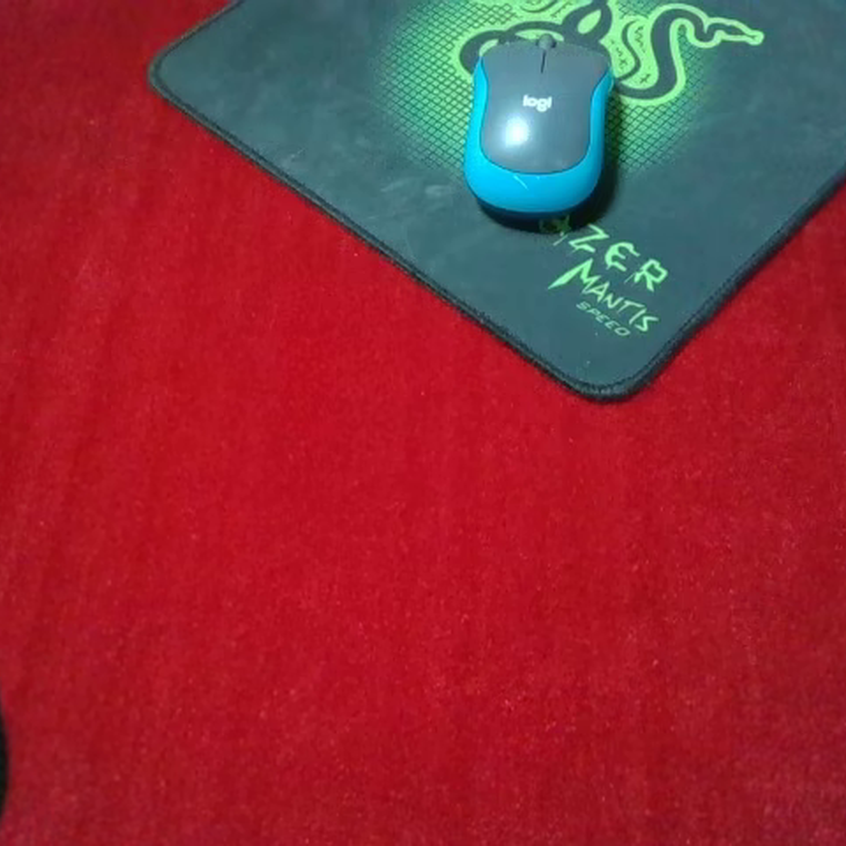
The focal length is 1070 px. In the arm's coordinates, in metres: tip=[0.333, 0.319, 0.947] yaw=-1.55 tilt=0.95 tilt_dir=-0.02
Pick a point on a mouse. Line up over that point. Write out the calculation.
Mouse: pixel (538, 124)
Going straight down, the gripper lands: below the picture
Gap right in the picture ≈ 0.062 m
Gap up in the picture ≈ 0.278 m
Picture right, in the arm's axes = (cos(yaw), sin(yaw)) = (cos(-1.55), sin(-1.55)) = (0.021, -1.000)
Picture up, in the arm's axes = (-sin(yaw), cos(yaw)) = (1.000, 0.021)
Move = gap right * picture right + gap up * picture up = 0.062 * (0.021, -1.000) + 0.278 * (1.000, 0.021) = (0.279, -0.056) m
Goal = tip + move = (0.333, 0.319) + (0.279, -0.056) = (0.612, 0.263) m
Length of the move = sqrt(0.279^2 + (-0.056)^2) = 0.285 m
Lined up before moving (within 0.02 m)? 0.285 >= 0.02, so no
